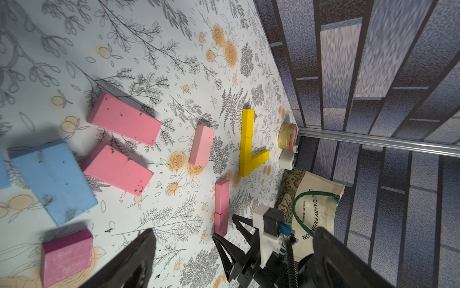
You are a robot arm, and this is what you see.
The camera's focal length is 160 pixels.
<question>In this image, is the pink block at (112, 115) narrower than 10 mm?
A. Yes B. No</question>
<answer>B</answer>
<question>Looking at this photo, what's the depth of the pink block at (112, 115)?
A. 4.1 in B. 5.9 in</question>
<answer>B</answer>
